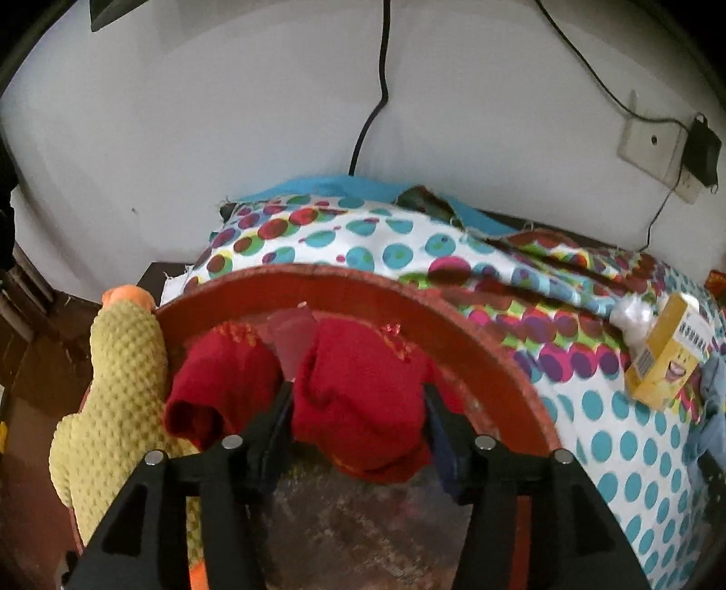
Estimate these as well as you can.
Q: How much distance separates the camera from the surface at (212, 326)?
A: Maybe 7.9 inches.
Q: Give the depth of the surface at (334, 485) relative to the camera.
A: I'd estimate 5.4 inches.
Q: how far the surface at (168, 339) from the surface at (376, 407)
A: The distance is about 6.9 inches.
Q: Depth to the surface at (495, 124), please.
A: Close to 7.8 inches.
Q: Judging by depth only, is the surface at (376, 407) nearer to the viewer than the surface at (527, 338)?
A: Yes
Q: Compute the depth of the surface at (516, 314) in camera coordinates.
A: I'd say 7.7 inches.
Q: Estimate the camera's range to the surface at (168, 339).
A: Its depth is about 7.1 inches.
